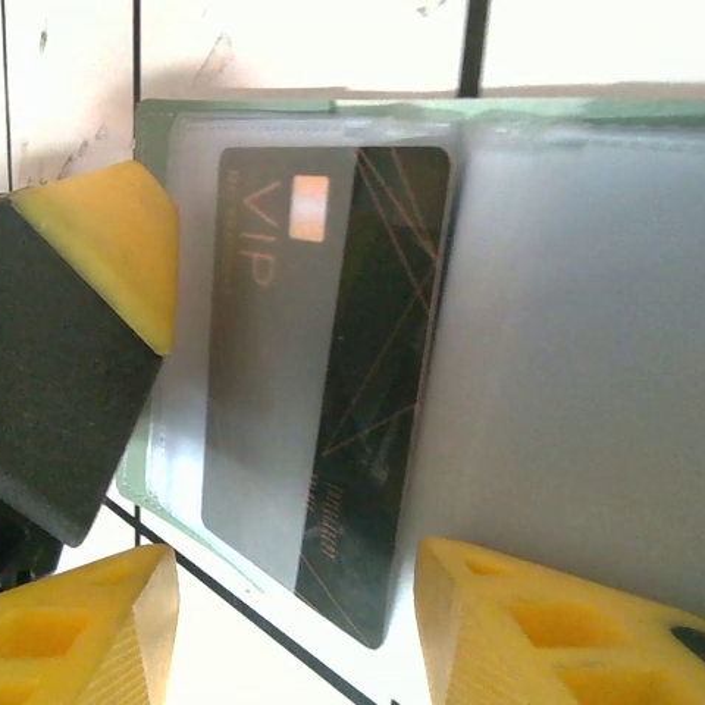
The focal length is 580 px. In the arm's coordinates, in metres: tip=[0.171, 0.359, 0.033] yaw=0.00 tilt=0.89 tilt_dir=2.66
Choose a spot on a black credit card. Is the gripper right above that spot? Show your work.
Black credit card: pixel (331, 238)
Spot straight below the gripper: (379, 535)
Offset right in the image ≈ -0.009 m
Offset up in the image ≈ 0.055 m
Image right, in the arm's axes = (cos(yaw), sin(yaw)) = (cos(0.00), sin(0.00)) = (1.000, 0.000)
Image up, in the arm's axes = (-sin(yaw), cos(yaw)) = (0.000, 1.000)
Move = offset right · image right + offset up · image up = -0.009 · (1.000, 0.000) + 0.055 · (0.000, 1.000) = (-0.009, 0.055) m
New position = tip + move = (0.171, 0.359) + (-0.009, 0.055) = (0.162, 0.414) m
Length of the move = √((-0.009)² + 0.055²) = 0.056 m
Lined up (within 0.02 m)? 0.056 ≥ 0.02, so no
